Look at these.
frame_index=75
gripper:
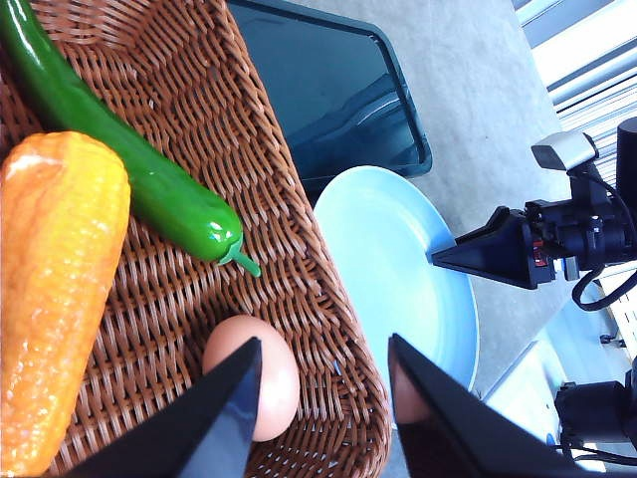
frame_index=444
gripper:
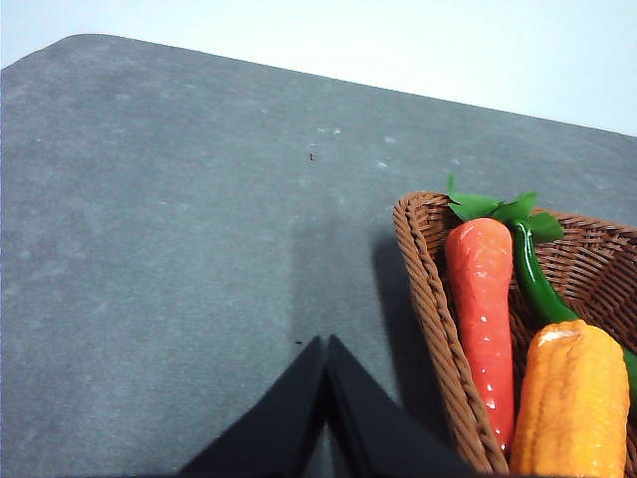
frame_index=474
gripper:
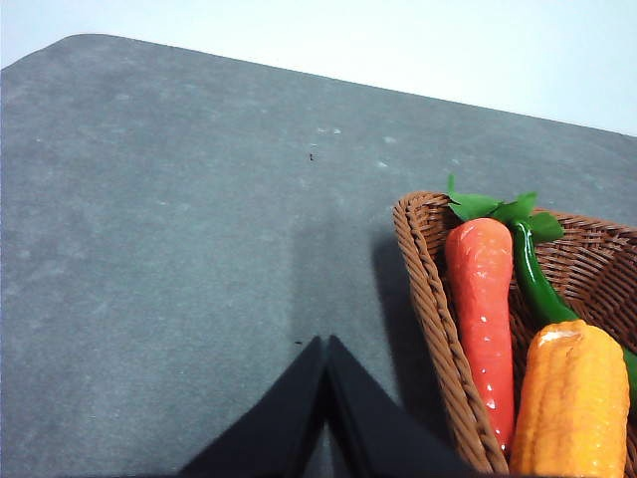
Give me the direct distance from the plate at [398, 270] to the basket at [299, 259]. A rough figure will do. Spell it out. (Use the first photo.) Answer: one hundred sixty-two millimetres
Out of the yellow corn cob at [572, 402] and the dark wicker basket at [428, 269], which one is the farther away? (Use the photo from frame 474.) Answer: the dark wicker basket
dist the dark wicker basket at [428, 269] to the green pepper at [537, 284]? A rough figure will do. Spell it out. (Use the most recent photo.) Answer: ninety-seven millimetres
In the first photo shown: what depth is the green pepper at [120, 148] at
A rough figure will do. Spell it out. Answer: two hundred ten millimetres
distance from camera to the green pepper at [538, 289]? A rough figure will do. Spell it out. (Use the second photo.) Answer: two hundred ninety-five millimetres
